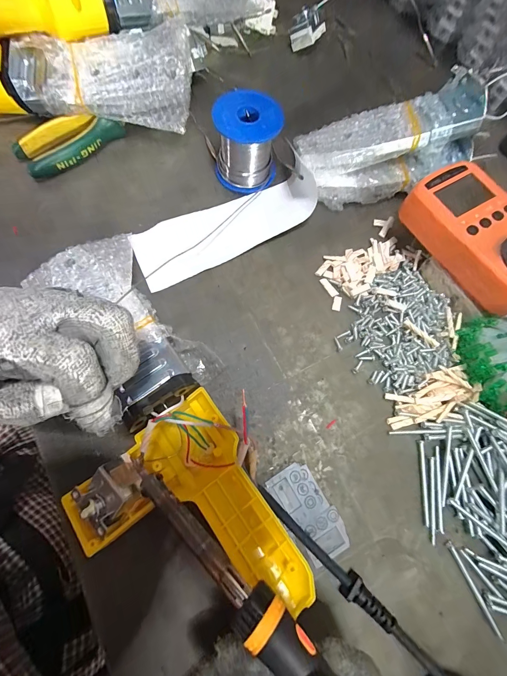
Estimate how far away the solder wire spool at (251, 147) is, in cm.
29.1
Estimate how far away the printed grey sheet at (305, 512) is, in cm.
22.8
